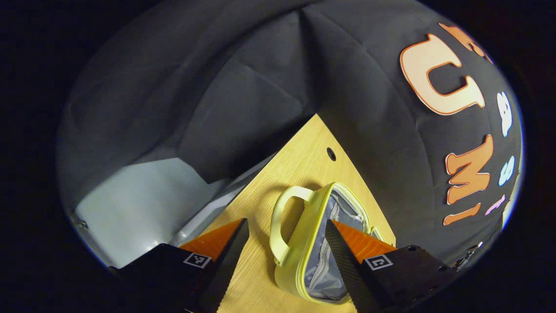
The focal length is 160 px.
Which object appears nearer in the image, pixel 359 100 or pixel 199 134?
pixel 359 100

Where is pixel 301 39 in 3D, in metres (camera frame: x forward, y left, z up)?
(0.400, -0.075, 0.468)

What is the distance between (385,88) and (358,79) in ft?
0.358

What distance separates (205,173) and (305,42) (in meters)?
0.984

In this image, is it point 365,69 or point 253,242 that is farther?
point 365,69

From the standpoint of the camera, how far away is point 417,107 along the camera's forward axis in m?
0.370

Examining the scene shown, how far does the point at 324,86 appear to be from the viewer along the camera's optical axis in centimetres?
52.9

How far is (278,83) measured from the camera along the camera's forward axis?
1.849 ft

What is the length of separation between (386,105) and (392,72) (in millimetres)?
153

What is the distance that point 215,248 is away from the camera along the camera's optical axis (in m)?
0.086

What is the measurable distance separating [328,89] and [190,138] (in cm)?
74.2

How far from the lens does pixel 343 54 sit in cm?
39.5

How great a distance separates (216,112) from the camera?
646mm

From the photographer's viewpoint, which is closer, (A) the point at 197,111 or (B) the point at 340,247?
(B) the point at 340,247

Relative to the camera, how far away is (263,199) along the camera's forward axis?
245 mm

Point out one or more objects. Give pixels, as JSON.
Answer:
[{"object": "pale yellow suitcase", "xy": [289, 251]}, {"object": "wooden desk", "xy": [298, 158]}]

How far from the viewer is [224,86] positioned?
56.0 cm

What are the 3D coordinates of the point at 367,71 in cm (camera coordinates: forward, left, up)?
(40.0, -30.5, 33.8)
